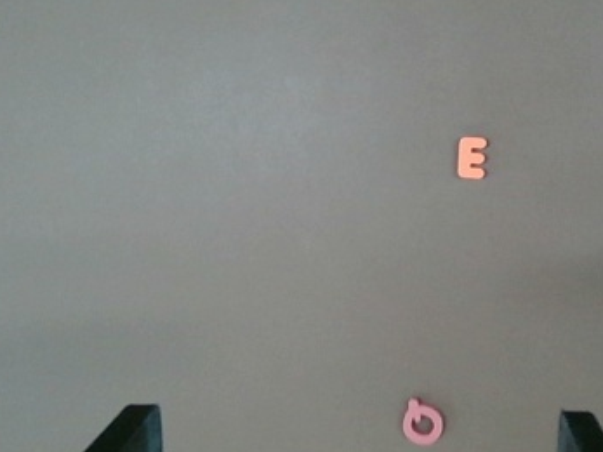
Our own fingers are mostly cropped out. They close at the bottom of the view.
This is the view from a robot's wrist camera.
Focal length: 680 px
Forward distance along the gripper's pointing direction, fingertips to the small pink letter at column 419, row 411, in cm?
Around 37 centimetres to go.
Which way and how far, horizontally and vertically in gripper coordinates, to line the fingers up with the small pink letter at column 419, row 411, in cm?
The gripper should go 2 centimetres right and 15 centimetres down.
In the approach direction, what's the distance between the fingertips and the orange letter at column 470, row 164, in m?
Approximately 0.37 metres.
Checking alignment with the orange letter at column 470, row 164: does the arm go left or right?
Easy: right.
